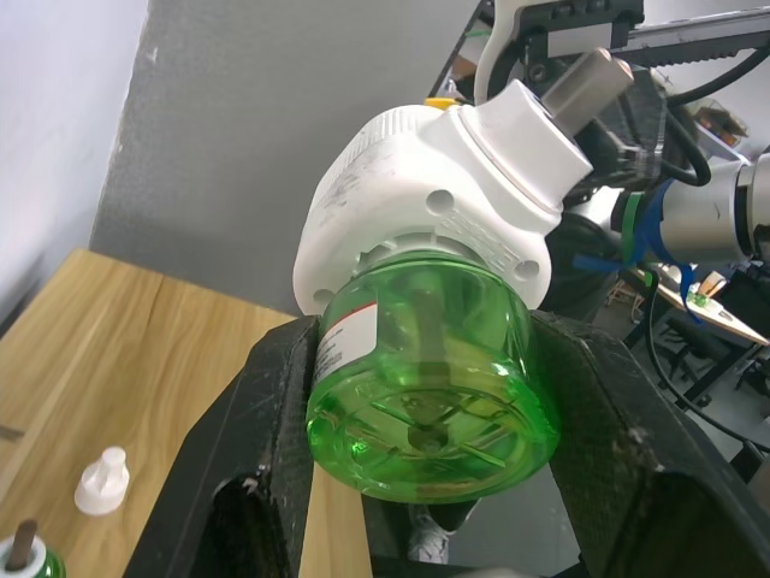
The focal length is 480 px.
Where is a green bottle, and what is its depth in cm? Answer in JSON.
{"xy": [431, 410], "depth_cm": 7.4}
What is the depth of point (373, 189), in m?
0.093
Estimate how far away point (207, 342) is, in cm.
44.9
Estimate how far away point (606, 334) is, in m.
0.076
